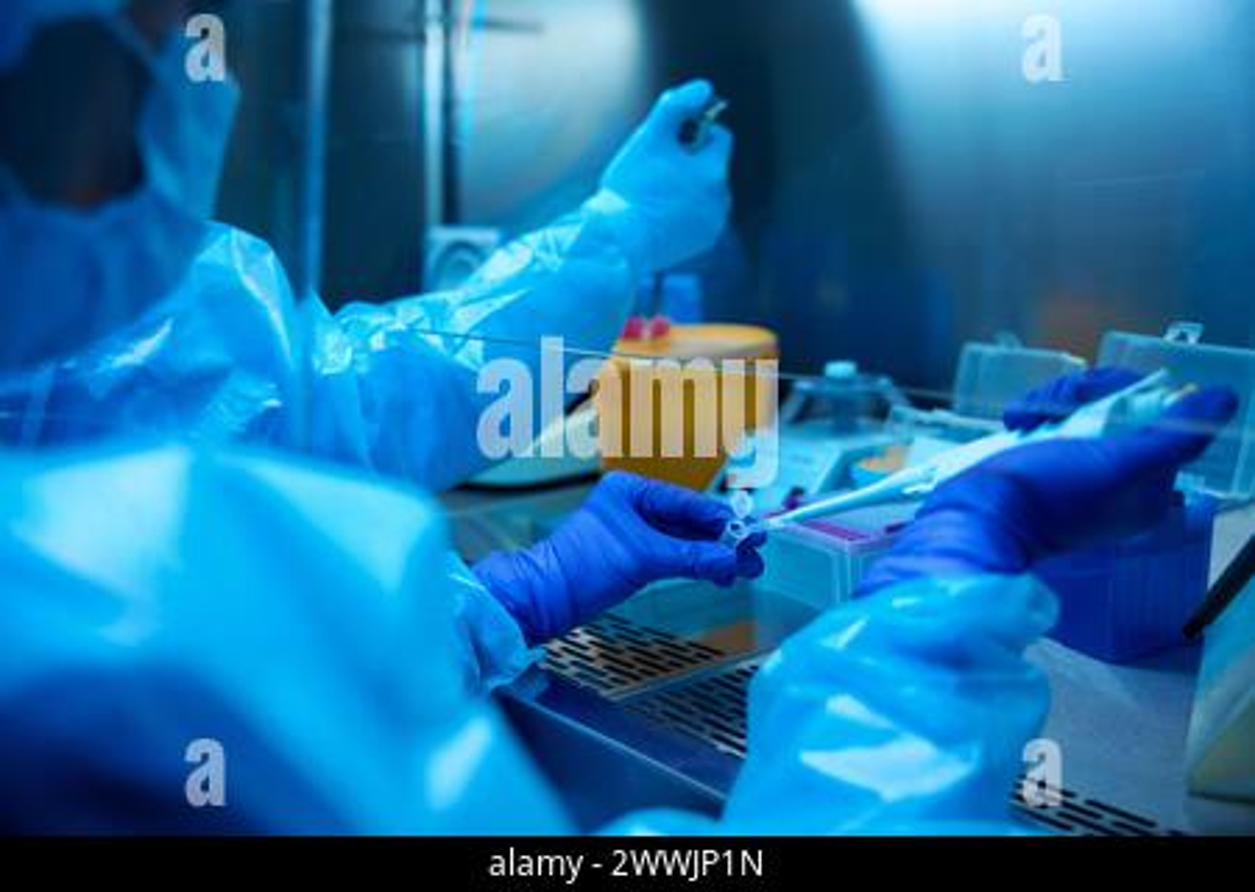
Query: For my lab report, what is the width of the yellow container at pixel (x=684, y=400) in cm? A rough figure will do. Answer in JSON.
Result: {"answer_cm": 14}
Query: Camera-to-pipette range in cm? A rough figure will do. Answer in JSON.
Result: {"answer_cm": 88}
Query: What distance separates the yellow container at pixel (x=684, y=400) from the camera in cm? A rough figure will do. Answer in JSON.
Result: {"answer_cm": 121}
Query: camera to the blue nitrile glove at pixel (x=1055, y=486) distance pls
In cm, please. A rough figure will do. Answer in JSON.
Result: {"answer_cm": 80}
